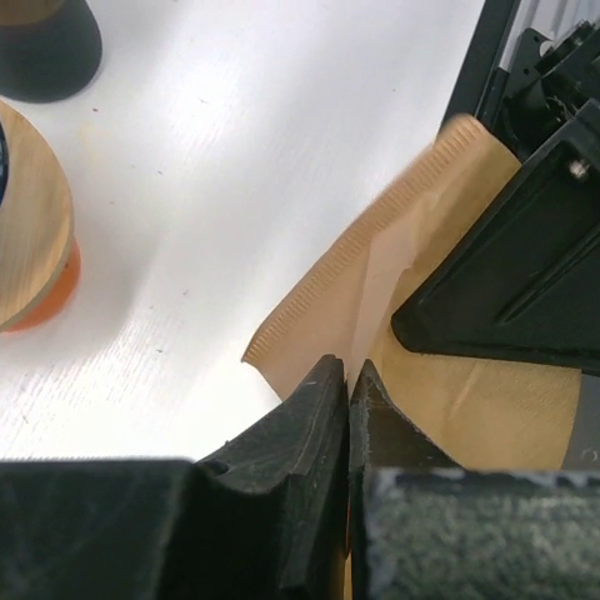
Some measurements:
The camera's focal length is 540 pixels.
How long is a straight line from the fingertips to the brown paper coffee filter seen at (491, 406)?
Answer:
The separation between the fingertips and the brown paper coffee filter seen at (491, 406) measures 49 mm.
